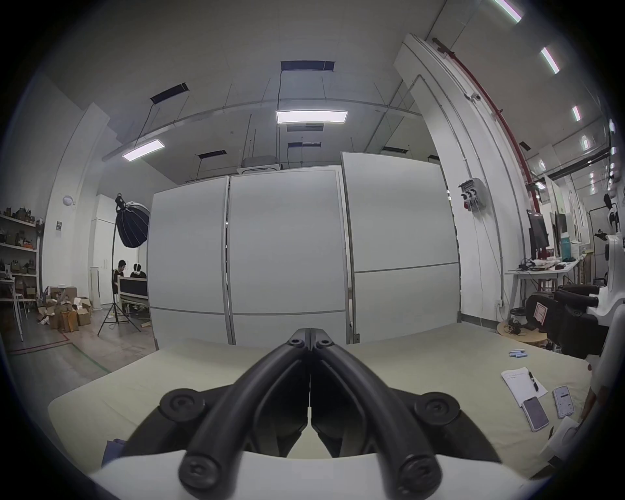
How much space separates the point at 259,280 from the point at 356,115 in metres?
5.973

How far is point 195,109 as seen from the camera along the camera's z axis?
3.402 meters

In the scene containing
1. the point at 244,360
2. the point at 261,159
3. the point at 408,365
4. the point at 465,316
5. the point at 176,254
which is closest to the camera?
the point at 408,365

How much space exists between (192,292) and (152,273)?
55.4 centimetres

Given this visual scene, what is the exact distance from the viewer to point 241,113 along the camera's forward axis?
4245 millimetres

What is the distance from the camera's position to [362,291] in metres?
1.430

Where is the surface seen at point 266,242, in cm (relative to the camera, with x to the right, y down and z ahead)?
(-37.1, -6.7, 146.2)

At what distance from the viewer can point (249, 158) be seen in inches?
161.26

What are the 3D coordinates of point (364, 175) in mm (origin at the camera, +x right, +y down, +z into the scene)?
(468, -686, 1546)

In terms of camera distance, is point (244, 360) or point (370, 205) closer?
point (244, 360)

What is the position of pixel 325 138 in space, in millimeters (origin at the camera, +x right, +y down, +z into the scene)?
(473, -4189, 6092)

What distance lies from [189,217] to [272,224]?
0.818 m

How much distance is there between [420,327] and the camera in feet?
4.657

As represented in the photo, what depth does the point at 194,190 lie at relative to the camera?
1.478 m

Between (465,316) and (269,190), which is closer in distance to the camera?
(269,190)

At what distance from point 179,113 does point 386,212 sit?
5.875m

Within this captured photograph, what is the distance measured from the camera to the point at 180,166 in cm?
619.7

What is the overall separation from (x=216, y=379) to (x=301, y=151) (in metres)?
7.767

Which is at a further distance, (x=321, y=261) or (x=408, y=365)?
(x=321, y=261)

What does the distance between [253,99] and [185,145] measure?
11.127ft

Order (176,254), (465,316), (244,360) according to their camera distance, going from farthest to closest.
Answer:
(465,316) → (176,254) → (244,360)

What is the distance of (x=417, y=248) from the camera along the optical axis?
149.8 centimetres

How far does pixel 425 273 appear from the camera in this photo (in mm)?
1477
